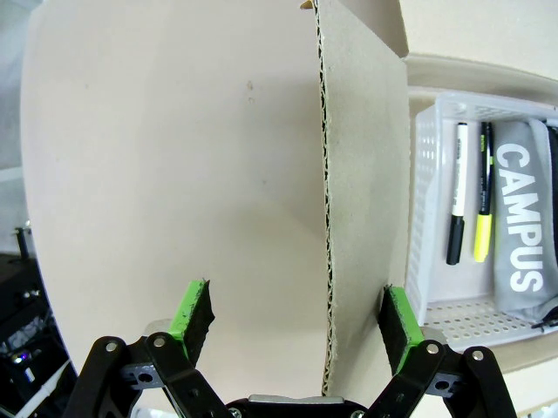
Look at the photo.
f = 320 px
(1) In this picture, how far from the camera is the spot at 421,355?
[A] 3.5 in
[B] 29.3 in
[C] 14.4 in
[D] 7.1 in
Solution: [A]
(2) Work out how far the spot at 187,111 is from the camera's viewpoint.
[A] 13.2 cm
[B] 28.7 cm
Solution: [B]
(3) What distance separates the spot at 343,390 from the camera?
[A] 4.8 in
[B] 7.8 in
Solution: [A]
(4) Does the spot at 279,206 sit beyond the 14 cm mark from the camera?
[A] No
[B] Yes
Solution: [B]
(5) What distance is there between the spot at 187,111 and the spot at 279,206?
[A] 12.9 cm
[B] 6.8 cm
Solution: [A]
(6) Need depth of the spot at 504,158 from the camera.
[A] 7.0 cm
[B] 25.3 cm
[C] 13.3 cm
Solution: [B]
